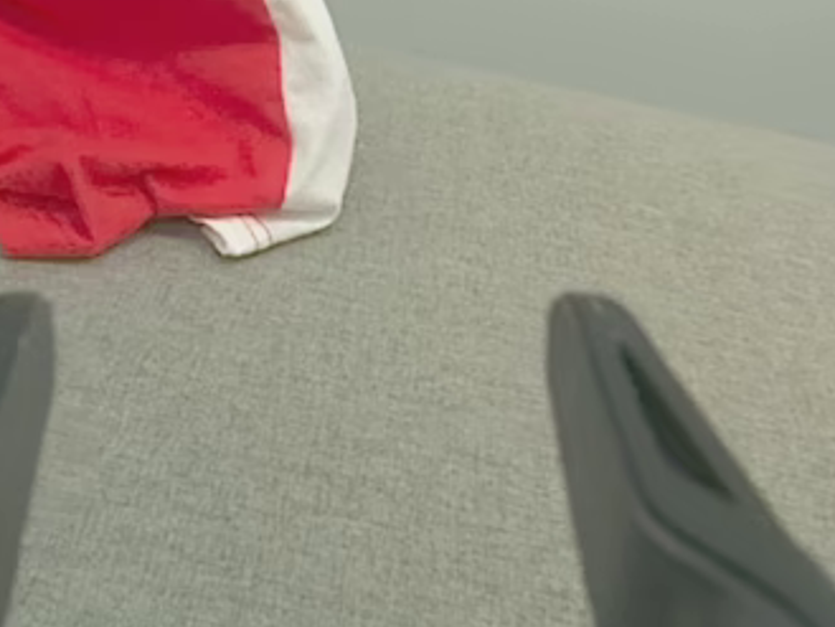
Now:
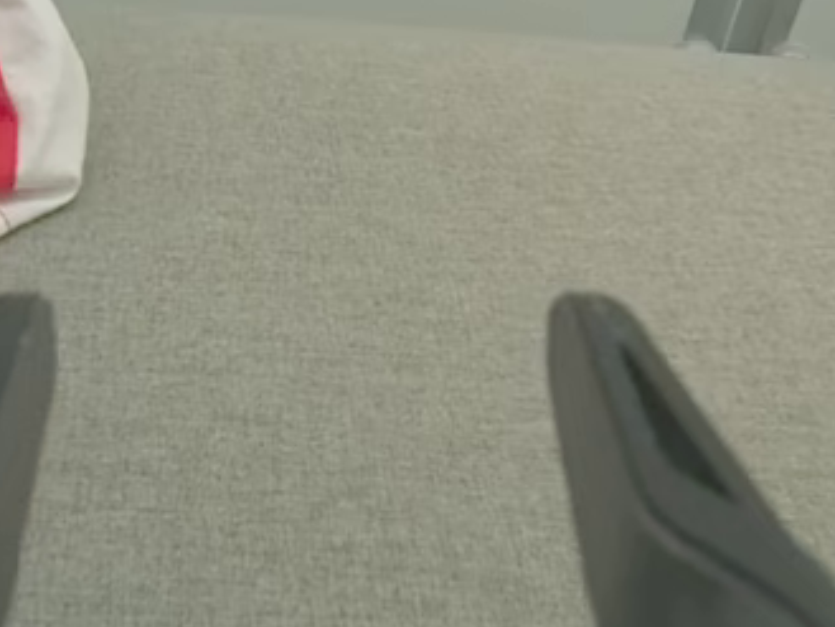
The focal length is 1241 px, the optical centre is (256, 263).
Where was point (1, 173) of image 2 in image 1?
[270, 192]
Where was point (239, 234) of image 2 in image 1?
[481, 283]
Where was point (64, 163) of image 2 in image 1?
[328, 191]
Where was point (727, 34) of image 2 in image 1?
out of view
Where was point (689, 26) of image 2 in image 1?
out of view
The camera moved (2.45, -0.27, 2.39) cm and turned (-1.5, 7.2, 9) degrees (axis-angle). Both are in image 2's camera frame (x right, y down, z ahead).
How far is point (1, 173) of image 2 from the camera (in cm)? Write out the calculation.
Match in image 1: (270, 192)
Lens distortion: small
Without the rotation = (270, 192) rotated by (1.5, -7.2, -9) degrees = (100, 170)
Disparity in x = 100 - 1 = 99 px
Pixels from centre = 100 - 256 = -156 px
Depth = (focal length × move right - pixels from centre × move ahead) / disparity = (1241 × 2.45 - (-156) × 2.39) / 99 = (3040.45 - (-372.84)) / 99 = 3413.29 / 99 = 34.5 cm
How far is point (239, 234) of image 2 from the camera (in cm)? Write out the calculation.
Match in image 1: (481, 283)
Lens distortion: small
Without the rotation = (481, 283) rotated by (1.5, -7.2, -9) degrees = (321, 228)
Disparity in x = 321 - 239 = 82 px
Pixels from centre = 321 - 256 = 65 px
Depth = (focal length × move right - pixels from centre × move ahead) / disparity = (1241 × 2.45 - 65 × 2.39) / 82 = (3040.45 - 155.35) / 82 = 2885.1 / 82 = 35.2 cm
